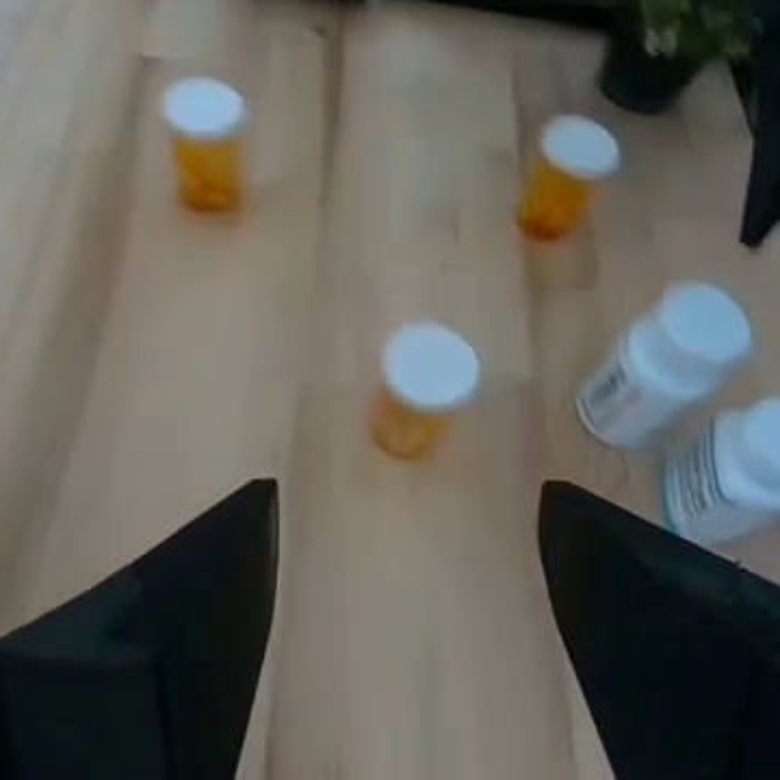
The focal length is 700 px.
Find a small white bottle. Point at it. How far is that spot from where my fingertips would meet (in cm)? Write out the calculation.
Where the fingertips would meet: pixel (420, 518), depth ≈ 11.0 cm
Small white bottle: pixel (685, 343), depth ≈ 32.1 cm
Forward = object depth − fingertip depth = 32.1 − 11.0 = 21.1 cm
Right of the fingertips ≈ 14.2 cm
Down from the fingertips ≈ -4.3 cm
Straight-line distance = √(forward² + right² + down²) = √(21.1² + 14.2² + (-4.3)²) = 25.8 cm
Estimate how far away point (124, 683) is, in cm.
5.1
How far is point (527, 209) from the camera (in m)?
0.461
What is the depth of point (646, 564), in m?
0.076
